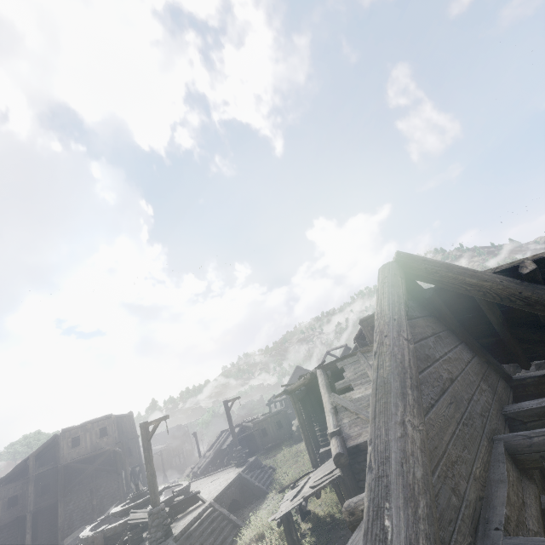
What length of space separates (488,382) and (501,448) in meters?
2.25

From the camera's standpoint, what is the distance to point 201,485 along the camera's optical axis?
19.5 m

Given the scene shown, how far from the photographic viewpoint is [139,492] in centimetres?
1709

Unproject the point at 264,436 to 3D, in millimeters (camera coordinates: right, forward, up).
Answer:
(-1024, 34500, -20754)

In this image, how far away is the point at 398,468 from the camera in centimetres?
194

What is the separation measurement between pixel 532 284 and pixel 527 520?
321 cm

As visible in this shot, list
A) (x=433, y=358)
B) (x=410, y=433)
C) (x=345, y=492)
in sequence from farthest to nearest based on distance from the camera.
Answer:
(x=345, y=492)
(x=433, y=358)
(x=410, y=433)

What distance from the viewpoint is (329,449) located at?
34.3 feet

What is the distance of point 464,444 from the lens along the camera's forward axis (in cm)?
326

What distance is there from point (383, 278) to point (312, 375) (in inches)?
509

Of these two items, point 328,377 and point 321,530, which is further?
point 328,377

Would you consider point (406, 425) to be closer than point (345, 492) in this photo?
Yes

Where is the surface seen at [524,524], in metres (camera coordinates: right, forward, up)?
(2.64, 2.86, -2.64)

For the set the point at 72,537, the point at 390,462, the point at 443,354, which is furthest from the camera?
the point at 72,537

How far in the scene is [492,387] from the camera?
556 centimetres

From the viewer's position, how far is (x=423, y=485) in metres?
1.87

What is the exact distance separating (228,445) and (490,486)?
3369cm

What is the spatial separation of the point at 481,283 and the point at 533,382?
4310mm

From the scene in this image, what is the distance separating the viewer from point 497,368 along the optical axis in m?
6.61

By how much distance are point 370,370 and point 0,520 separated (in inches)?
1439

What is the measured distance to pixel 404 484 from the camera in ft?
6.06

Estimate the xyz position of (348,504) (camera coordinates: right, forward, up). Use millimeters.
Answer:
(1375, 4918, -4188)
